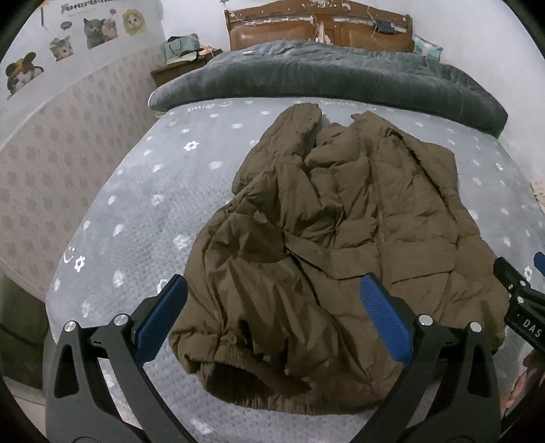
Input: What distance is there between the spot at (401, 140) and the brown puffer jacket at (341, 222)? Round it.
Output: approx 11 inches
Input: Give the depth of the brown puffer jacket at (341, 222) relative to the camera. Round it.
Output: Somewhere near 13 inches.
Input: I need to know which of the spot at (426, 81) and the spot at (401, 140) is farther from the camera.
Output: Probably the spot at (426, 81).
